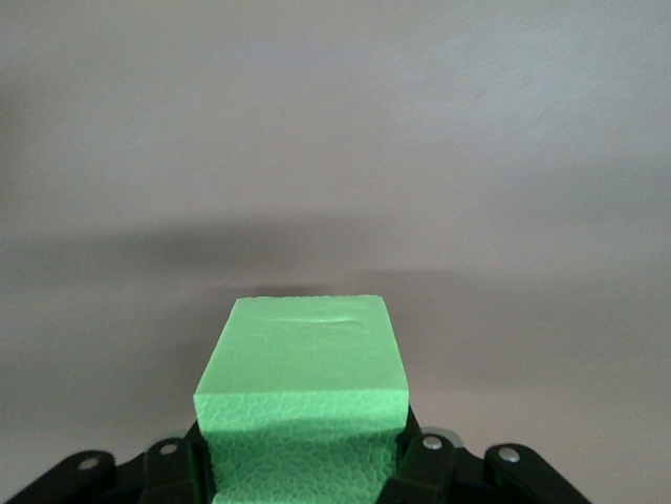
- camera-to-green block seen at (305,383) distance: 11.4 cm
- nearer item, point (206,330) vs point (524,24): point (524,24)
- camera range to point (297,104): 21.6 cm
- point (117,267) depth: 24.4 cm
